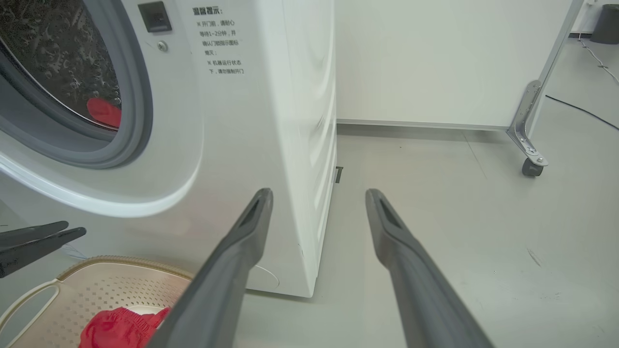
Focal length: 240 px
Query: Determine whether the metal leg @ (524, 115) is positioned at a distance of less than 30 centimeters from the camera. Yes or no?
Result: No
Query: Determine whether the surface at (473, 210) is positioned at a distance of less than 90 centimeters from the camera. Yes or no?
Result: Yes
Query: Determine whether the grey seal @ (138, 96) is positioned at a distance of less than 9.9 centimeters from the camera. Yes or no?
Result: No
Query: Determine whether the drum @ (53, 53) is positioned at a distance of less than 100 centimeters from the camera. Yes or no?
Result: Yes
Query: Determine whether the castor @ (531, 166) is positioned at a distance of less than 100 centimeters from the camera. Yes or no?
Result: Yes
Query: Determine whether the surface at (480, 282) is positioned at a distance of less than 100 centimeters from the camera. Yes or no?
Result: Yes
